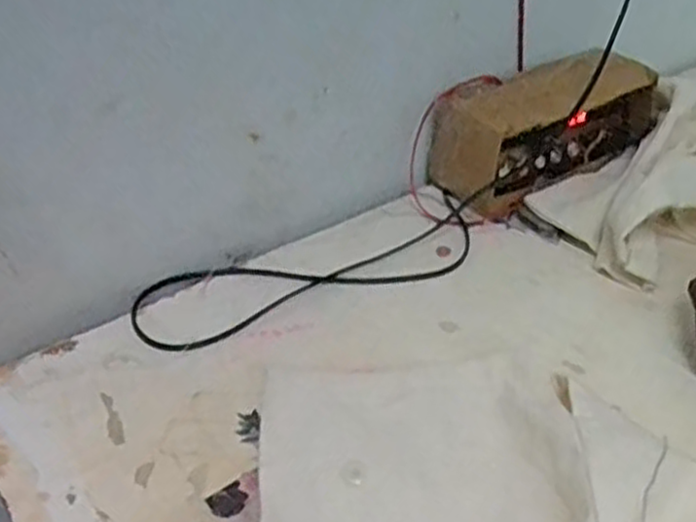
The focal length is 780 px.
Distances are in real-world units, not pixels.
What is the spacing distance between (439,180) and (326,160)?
0.111m

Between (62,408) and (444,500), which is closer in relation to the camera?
(444,500)

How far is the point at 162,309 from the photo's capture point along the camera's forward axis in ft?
1.713

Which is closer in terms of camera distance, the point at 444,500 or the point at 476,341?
the point at 444,500

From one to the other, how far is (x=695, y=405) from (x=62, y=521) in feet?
1.160

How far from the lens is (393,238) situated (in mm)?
579

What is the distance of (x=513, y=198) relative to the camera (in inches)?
23.42

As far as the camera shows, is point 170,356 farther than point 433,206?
No

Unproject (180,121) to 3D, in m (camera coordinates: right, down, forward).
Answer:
(-0.107, -0.090, 0.504)

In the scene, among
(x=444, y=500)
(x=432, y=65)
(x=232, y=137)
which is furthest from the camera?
(x=432, y=65)

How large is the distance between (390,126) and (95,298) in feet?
0.807

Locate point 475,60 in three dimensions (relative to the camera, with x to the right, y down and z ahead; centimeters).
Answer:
(10.1, -15.8, 61.9)

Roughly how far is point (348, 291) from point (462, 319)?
8.0 cm

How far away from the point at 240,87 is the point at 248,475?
24.9 cm

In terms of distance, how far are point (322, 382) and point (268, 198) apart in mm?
157

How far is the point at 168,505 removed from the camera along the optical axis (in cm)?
40.7

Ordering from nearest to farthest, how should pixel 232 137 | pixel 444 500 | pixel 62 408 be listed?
1. pixel 444 500
2. pixel 62 408
3. pixel 232 137

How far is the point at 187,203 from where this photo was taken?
0.533 meters

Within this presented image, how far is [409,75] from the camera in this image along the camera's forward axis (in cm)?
57.8

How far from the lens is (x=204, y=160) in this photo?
526mm

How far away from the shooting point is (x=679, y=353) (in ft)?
1.573

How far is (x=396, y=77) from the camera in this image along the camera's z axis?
569 millimetres

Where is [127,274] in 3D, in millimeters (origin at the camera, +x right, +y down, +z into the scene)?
(-149, 9, 530)
